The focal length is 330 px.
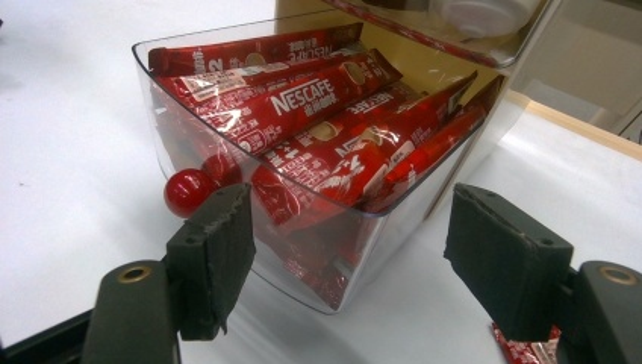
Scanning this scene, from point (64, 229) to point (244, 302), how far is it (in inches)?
3.77

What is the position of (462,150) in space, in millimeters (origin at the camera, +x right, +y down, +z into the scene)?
(60, -14, 138)

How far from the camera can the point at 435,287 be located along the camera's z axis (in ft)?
0.546

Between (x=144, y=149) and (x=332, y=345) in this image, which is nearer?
(x=332, y=345)

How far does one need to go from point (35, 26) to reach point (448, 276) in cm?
39.9

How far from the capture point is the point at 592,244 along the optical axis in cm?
20.8

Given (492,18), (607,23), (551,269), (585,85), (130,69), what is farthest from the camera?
(585,85)

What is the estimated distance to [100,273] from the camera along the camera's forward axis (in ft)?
0.476

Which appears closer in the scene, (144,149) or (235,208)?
(235,208)

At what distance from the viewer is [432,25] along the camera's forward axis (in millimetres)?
128

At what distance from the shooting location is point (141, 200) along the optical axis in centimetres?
17.7

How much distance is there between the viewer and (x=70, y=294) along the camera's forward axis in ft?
0.448

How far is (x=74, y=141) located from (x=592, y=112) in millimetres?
1759

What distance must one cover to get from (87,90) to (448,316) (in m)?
0.281

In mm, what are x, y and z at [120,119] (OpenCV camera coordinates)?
(-136, -44, 223)

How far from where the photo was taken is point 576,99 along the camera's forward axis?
1.385 meters

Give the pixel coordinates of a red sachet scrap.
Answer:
(524, 349)

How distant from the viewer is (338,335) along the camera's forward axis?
14.1 cm
